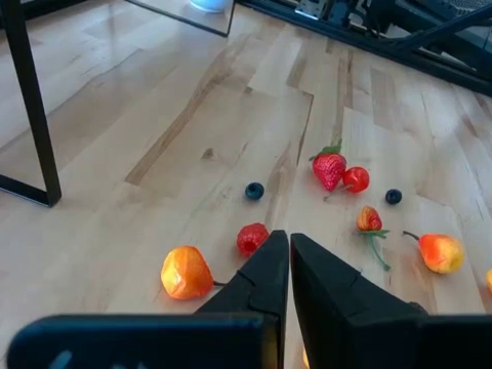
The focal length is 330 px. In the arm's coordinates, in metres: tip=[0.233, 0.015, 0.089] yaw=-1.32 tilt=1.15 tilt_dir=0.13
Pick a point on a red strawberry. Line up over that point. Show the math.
Red strawberry: pixel (330, 163)
Going straight down, the gripper lands at: (224, 364)
Offset right in the image ≈ 0.087 m
Offset up in the image ≈ 0.180 m
Image right, in the arm's axes = (cos(yaw), sin(yaw)) = (cos(-1.32), sin(-1.32)) = (0.248, -0.969)
Image up, in the arm's axes = (-sin(yaw), cos(yaw)) = (0.969, 0.248)
Move = offset right × image right + offset up × image up = 0.087 × (0.248, -0.969) + 0.180 × (0.969, 0.248) = (0.196, -0.040) m
Goal = tip + move = (0.233, 0.015) + (0.196, -0.040) = (0.429, -0.025) m
Distance to move = √(0.196² + (-0.040)²) = 0.200 m
Lined up before the move (within 0.02 m)? 0.200 ≥ 0.02, so no
